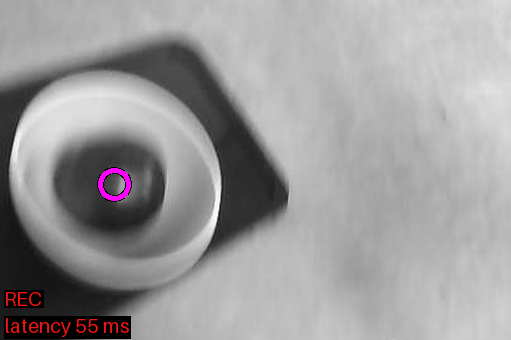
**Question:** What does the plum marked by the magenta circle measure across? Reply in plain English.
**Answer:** Looks like 61 millimetres.

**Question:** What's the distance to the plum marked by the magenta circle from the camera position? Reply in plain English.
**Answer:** Estimated at 327 millimetres.

